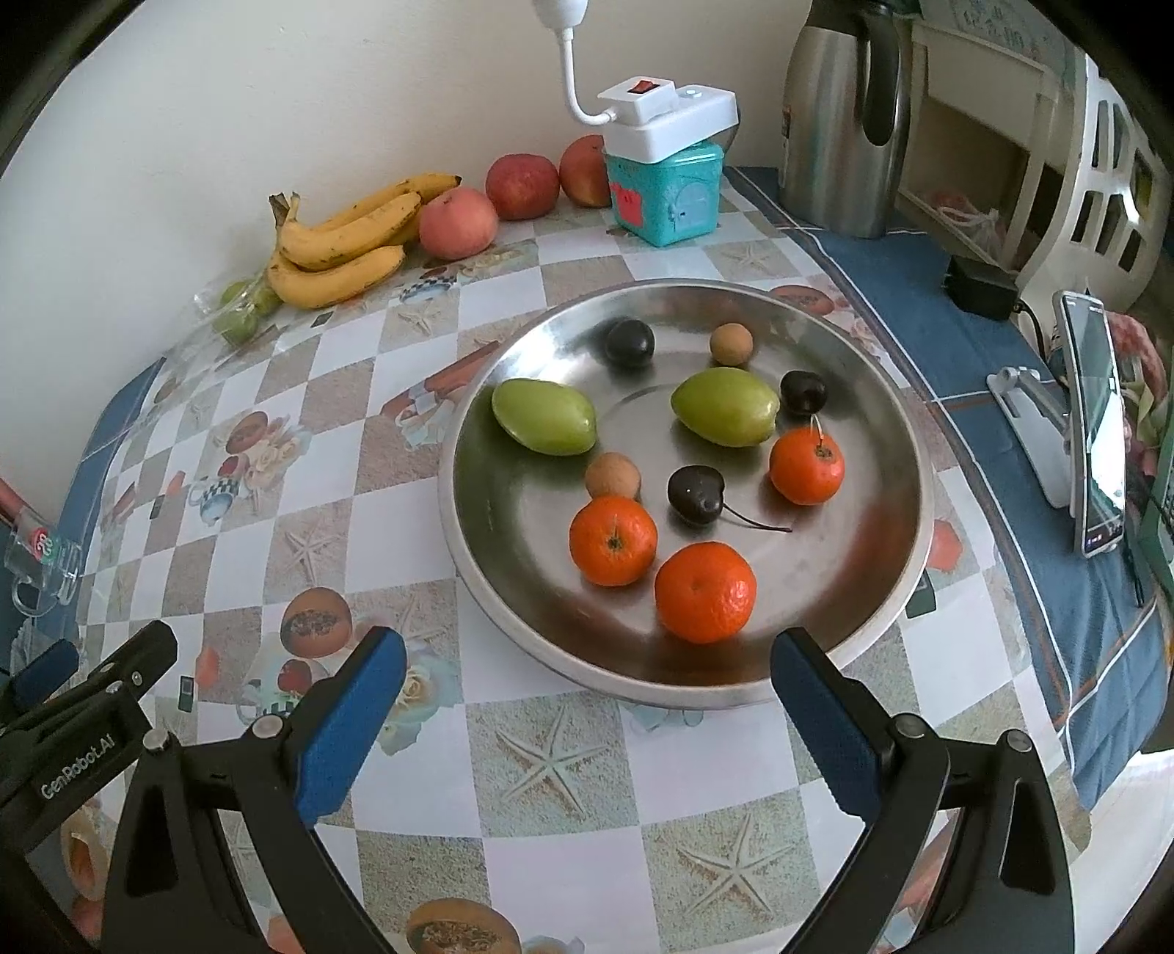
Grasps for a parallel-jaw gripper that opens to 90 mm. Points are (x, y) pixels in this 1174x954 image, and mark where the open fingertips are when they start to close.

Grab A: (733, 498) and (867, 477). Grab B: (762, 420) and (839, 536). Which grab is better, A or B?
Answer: A

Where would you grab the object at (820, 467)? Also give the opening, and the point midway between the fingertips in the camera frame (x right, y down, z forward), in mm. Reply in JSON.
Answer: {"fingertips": [[739, 492], [854, 462]], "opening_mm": 67, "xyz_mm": [104, -14, 200]}

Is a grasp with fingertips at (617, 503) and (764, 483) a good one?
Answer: No

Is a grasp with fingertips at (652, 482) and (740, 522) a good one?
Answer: Yes

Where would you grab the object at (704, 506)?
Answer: [[644, 492], [744, 509]]

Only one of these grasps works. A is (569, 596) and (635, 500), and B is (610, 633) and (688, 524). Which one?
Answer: A

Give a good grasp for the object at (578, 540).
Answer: [[573, 606], [654, 503]]

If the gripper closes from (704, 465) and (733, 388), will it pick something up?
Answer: Yes

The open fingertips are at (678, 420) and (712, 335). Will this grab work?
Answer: No

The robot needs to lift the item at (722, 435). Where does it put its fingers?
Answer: [[657, 435], [785, 416]]

